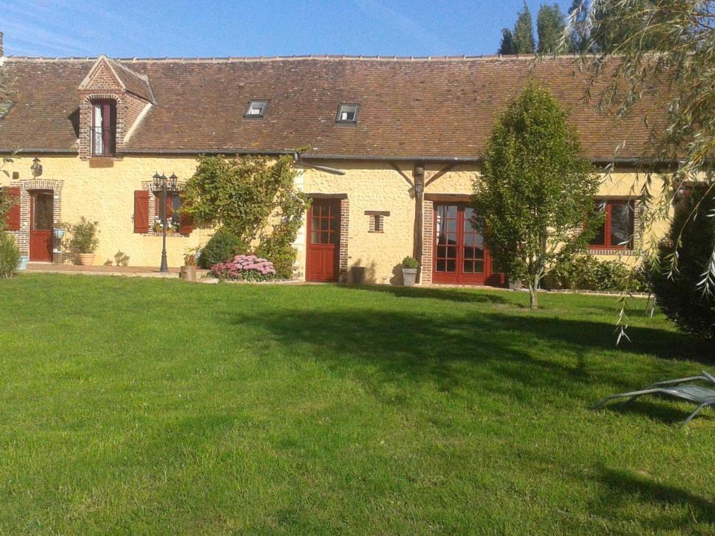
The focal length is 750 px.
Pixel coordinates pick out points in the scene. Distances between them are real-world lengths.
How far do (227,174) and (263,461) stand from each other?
14.0 meters

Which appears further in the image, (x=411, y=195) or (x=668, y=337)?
(x=411, y=195)

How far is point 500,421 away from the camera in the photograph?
539cm

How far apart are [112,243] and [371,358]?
13.0m

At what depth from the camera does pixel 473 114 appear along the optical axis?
18.0 metres

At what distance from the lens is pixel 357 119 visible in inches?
725

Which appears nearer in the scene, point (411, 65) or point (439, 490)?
point (439, 490)

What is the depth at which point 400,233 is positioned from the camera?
1744 centimetres

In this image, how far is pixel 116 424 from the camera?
17.0 feet

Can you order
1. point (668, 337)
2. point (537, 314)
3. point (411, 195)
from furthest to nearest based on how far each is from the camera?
point (411, 195) > point (537, 314) > point (668, 337)

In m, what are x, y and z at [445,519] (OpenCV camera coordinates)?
(0.42, 1.20, 3.63)

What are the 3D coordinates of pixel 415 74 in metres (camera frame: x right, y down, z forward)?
(1.51, -5.04, 19.51)

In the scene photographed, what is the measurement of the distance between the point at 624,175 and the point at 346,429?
12.3m

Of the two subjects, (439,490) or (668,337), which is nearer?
(439,490)

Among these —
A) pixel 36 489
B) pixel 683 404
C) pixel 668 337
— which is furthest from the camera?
pixel 668 337

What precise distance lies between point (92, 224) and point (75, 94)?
13.4ft

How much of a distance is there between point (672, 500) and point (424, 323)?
6.45 m

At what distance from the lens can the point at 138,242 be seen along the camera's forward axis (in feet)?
61.2

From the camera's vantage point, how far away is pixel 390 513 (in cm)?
369

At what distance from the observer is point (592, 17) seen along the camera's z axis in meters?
6.09

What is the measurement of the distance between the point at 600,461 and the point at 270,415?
7.42 ft

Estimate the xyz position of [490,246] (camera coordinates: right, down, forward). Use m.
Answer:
(2.27, -0.37, 12.84)

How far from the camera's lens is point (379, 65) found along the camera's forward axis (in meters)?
20.0
